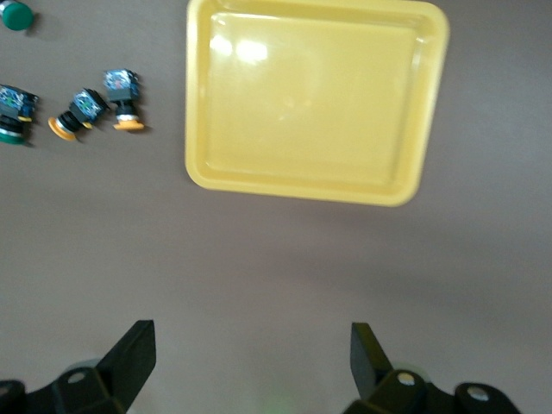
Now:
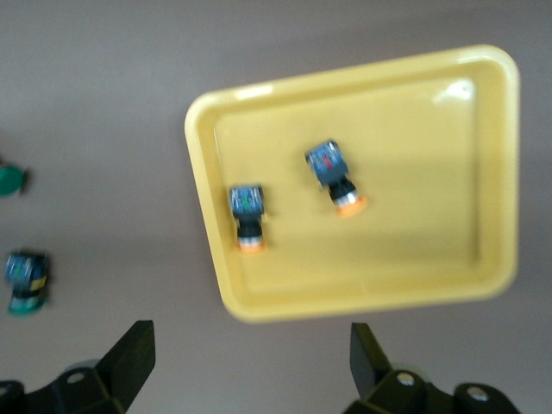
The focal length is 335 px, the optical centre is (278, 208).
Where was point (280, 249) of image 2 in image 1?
[243, 137]
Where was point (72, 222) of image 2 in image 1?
[69, 73]
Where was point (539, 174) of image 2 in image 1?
[451, 121]
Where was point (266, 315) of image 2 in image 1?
[219, 187]
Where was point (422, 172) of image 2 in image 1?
[367, 98]
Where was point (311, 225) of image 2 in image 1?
[272, 122]
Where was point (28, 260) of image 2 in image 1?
[20, 96]
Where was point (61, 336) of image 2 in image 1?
[33, 177]
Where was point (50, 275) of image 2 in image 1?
[37, 117]
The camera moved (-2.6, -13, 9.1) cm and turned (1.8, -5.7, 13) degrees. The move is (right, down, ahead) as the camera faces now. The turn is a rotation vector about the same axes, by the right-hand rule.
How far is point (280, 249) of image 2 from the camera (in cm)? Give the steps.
Same point in image 1: (243, 137)
Lens distortion: small
With the camera's turn undone = (243, 137) rotated by (-1.8, 5.7, -13) degrees = (263, 154)
Shift in y = 154 - 249 = -95 px
Pixels from centre = 154 - 208 = -54 px
Depth = (focal length · move down - pixels from centre · move ahead) / shift = (335 · (-13) - (-54) · 9.1) / (-95) = (-4355 - (-491.4)) / (-95) = -3863.6 / (-95) = 40.7 cm
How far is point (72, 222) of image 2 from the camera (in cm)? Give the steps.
Same point in image 1: (69, 73)
Lens distortion: small
With the camera's turn undone = (69, 73) rotated by (-1.8, 5.7, -13) degrees = (93, 136)
Shift in y = 136 - 222 = -86 px
Pixels from centre = 136 - 208 = -72 px
Depth = (focal length · move down - pixels from centre · move ahead) / shift = (335 · (-13) - (-72) · 9.1) / (-86) = (-4355 - (-655.2)) / (-86) = -3699.8 / (-86) = 43.0 cm
